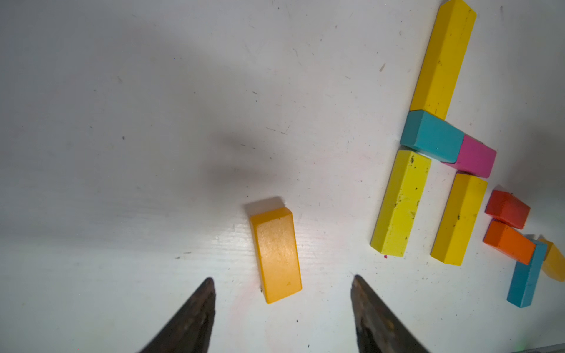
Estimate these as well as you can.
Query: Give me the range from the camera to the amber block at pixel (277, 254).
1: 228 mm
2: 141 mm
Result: 2: 141 mm
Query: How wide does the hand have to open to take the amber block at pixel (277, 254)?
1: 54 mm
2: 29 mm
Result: 2: 29 mm
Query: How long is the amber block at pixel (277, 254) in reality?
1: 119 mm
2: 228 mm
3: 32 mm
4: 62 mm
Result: 4: 62 mm
